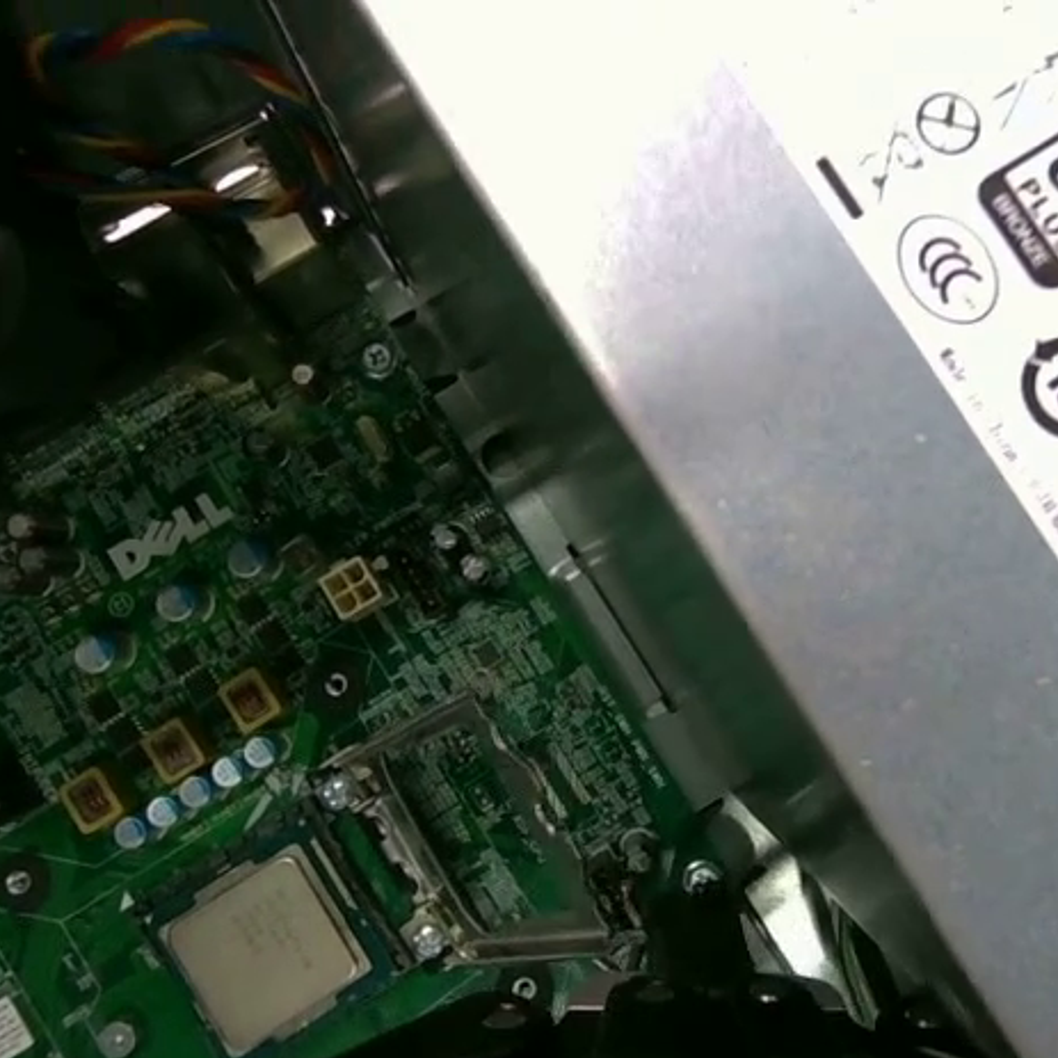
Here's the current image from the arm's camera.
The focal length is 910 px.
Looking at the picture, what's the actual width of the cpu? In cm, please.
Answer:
Somewhere near 3.3 centimetres.
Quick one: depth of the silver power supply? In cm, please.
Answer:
Approximately 5.8 centimetres.
